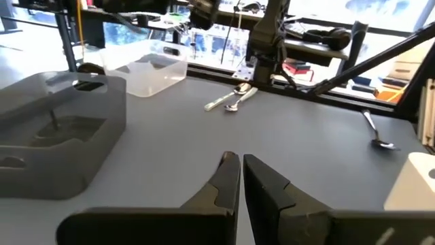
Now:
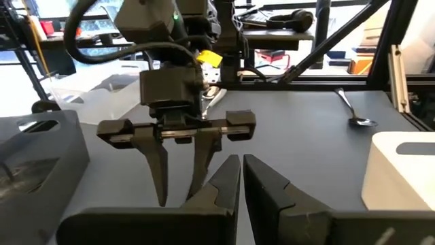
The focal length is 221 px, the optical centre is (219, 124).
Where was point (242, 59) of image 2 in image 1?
[276, 64]
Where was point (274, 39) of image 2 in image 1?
[308, 51]
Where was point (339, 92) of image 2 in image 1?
[365, 113]
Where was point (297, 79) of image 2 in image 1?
[326, 93]
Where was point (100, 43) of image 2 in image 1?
[136, 22]
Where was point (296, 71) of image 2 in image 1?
[327, 85]
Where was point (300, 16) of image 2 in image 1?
[339, 35]
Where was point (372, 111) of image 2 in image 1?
[395, 137]
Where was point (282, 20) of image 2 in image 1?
[319, 34]
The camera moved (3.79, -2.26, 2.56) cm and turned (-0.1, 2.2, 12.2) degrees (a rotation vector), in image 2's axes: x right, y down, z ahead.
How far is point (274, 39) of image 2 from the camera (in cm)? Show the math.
Same point in image 1: (308, 51)
Lens distortion: small
Without the rotation = (308, 51) rotated by (0.1, -2.2, -12.2) degrees = (281, 35)
Shift in x = 281 - 274 = 7 px, too small to triangulate
Depth by eye ~ 88.9 cm
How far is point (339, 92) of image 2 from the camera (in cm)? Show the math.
Same point in image 1: (365, 113)
Lens distortion: small
Without the rotation = (365, 113) rotated by (0.1, -2.2, -12.2) degrees = (348, 84)
Shift in x = 348 - 339 = 9 px, too small to triangulate
Depth by eye ~ 51.4 cm
